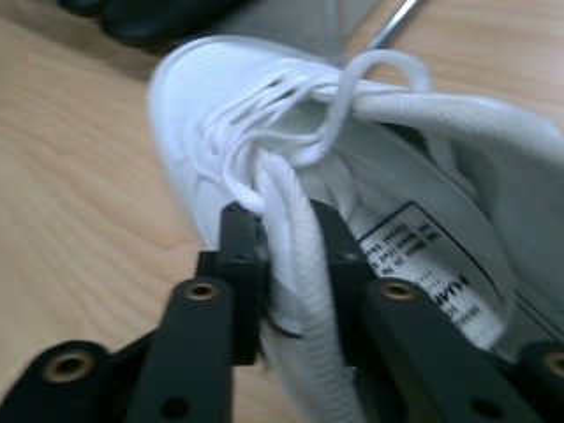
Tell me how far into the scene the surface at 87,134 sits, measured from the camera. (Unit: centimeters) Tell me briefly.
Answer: 27.0 centimeters, roughly.
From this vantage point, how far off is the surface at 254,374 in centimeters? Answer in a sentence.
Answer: I'd estimate 16.6 centimeters.
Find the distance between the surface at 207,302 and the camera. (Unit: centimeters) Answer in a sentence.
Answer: The surface at 207,302 sits about 6.7 centimeters away.
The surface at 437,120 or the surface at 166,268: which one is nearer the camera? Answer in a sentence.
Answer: The nearer one is the surface at 437,120.
